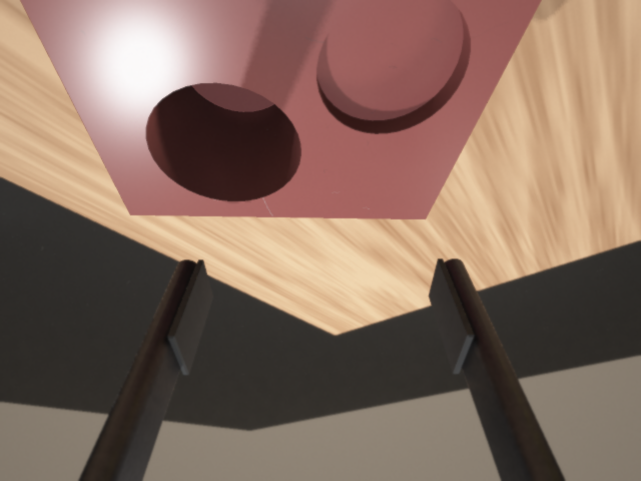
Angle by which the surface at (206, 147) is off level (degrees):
90
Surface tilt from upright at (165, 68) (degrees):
90
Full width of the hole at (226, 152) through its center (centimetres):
5
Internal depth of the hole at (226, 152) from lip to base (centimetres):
5
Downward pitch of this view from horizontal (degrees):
35
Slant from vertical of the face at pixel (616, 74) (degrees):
90
